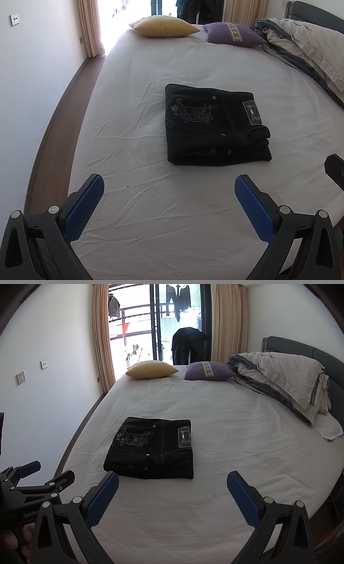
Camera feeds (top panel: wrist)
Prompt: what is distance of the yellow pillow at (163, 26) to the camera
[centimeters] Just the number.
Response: 82.9

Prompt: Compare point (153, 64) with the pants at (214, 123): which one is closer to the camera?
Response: pants at (214, 123)

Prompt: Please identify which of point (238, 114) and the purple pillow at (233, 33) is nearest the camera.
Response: point (238, 114)

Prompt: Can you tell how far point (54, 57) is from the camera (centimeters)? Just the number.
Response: 120.4

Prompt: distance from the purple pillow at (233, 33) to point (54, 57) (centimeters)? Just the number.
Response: 174.6

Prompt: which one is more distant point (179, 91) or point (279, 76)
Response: point (279, 76)

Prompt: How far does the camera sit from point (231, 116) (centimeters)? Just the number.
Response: 44.0

